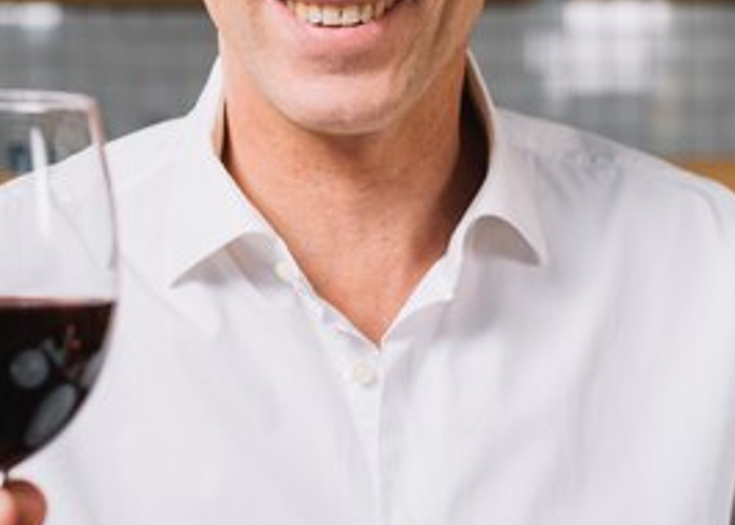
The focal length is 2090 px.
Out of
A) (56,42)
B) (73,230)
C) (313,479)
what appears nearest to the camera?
(73,230)

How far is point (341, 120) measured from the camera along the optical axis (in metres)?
1.32

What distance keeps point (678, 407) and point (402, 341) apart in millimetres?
188

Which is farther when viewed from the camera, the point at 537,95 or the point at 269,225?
the point at 537,95

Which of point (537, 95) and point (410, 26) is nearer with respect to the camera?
point (410, 26)

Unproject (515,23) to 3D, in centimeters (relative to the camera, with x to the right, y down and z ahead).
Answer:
(36, -58, 510)

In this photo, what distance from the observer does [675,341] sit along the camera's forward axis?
1395 mm

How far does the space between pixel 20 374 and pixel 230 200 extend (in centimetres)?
60

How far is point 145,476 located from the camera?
130 cm

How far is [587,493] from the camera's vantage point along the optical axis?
1.34m

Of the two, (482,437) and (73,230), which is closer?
(73,230)

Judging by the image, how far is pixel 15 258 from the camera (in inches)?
30.0

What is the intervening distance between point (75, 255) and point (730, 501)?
0.70 meters

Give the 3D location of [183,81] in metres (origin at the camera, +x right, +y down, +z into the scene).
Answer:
(-0.45, -0.44, 5.10)

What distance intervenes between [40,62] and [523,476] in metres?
3.95

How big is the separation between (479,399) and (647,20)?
3.92 meters

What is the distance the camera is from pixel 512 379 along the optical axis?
4.44ft

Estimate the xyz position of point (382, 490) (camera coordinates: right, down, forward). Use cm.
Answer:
(1, 14, 130)

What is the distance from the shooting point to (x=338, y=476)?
1308mm

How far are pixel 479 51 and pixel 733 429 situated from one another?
12.4ft

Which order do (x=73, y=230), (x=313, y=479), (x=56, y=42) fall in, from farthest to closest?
(x=56, y=42) > (x=313, y=479) > (x=73, y=230)

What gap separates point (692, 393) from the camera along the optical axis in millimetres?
1365

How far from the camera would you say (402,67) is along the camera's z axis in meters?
1.32
